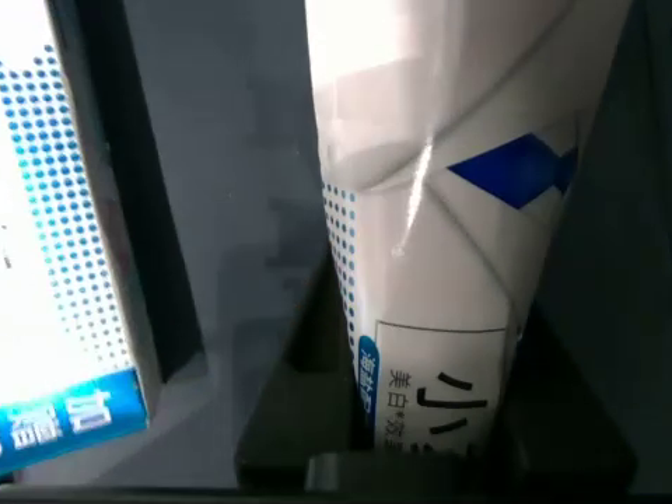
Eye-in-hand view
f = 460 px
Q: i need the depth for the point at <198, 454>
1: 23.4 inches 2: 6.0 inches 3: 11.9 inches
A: 2: 6.0 inches
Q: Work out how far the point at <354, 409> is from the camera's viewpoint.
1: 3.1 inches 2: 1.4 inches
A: 1: 3.1 inches
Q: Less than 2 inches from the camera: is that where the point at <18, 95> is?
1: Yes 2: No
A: 2: No
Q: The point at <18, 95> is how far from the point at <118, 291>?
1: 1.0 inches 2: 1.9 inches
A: 2: 1.9 inches
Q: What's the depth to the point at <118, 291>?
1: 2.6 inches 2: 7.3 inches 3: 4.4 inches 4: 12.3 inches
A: 3: 4.4 inches
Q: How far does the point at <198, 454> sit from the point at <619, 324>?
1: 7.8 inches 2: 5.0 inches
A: 1: 7.8 inches
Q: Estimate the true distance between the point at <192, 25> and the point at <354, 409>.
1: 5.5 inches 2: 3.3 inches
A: 1: 5.5 inches
